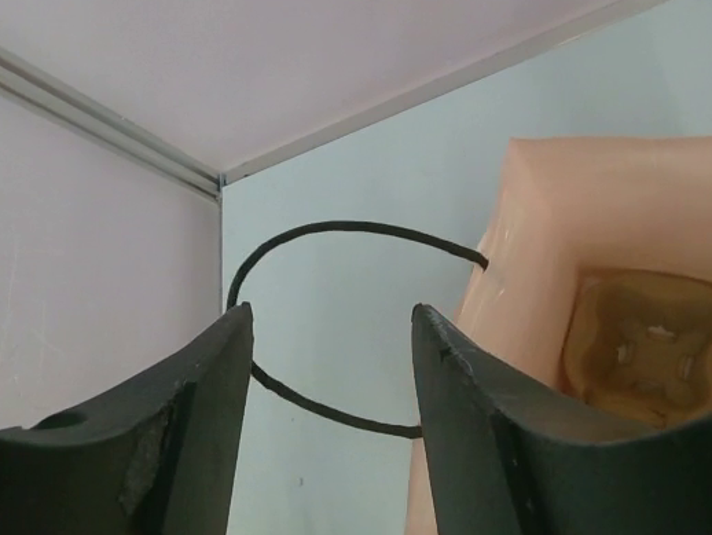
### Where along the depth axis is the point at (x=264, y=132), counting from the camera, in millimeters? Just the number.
655

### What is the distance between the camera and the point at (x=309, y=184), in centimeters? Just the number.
63

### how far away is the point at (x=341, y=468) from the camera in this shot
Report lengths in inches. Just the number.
21

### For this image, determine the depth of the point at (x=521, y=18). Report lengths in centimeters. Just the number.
52

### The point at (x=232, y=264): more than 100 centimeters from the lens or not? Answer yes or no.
No

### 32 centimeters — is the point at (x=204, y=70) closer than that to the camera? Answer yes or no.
No

